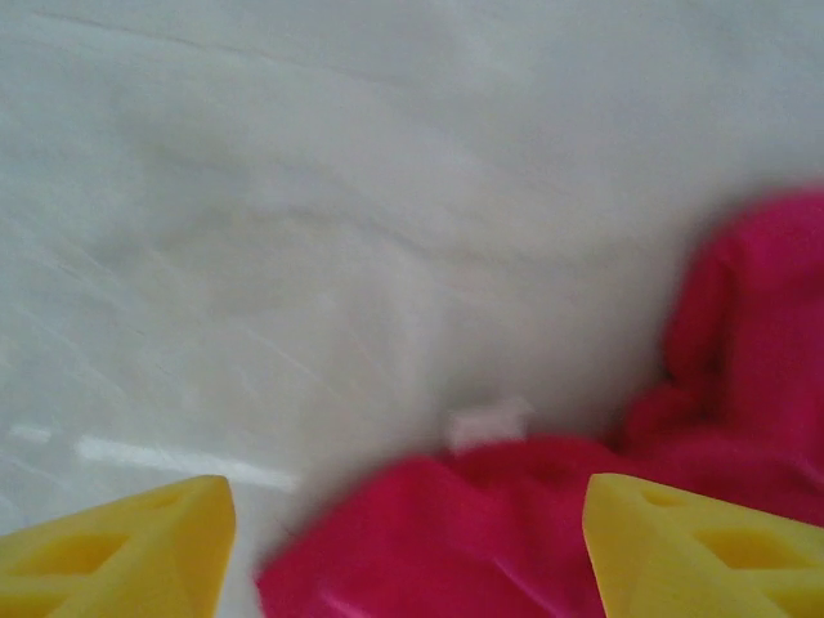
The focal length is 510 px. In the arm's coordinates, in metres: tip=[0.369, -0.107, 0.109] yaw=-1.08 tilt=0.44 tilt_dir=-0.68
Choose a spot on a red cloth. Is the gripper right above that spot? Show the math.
Red cloth: pixel (473, 533)
Going straight down, the gripper lands at: (300, 344)
Error right in the image ~ 0.052 m
Error up in the image ~ -0.072 m
Image right, in the arm's axes = (cos(yaw), sin(yaw)) = (cos(-1.08), sin(-1.08)) = (0.471, -0.882)
Image up, in the arm's axes = (-sin(yaw), cos(yaw)) = (0.882, 0.471)
Move = error right * image right + error up * image up = 0.052 * (0.471, -0.882) + (-0.072) * (0.882, 0.471) = (-0.039, -0.080) m
Goal = tip + move = (0.369, -0.107) + (-0.039, -0.080) = (0.330, -0.187) m
Distance to move = sqrt((-0.039)**2 + (-0.080)**2) = 0.089 m
Lined up (within 0.02 m)? 0.089 >= 0.02, so no
